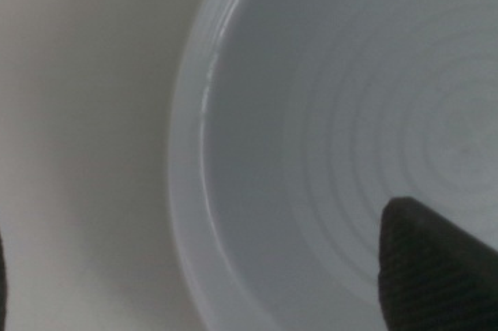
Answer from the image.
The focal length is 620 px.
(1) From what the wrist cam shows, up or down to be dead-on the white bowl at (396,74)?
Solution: up
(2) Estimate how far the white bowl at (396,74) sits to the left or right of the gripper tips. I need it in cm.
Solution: right 5.8 centimeters
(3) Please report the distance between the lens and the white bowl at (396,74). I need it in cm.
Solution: 17.3 centimeters
